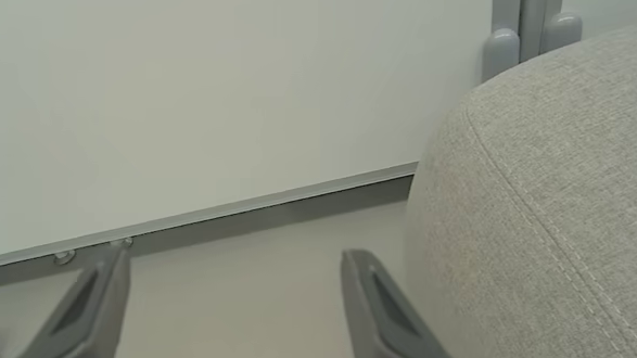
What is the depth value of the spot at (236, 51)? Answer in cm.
62.3
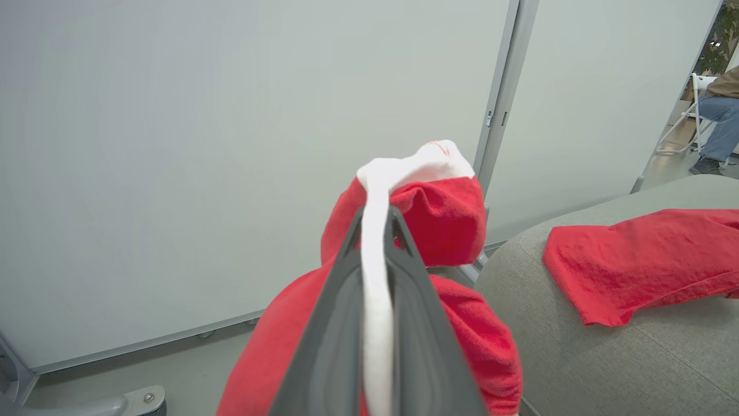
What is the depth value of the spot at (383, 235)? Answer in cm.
8.2
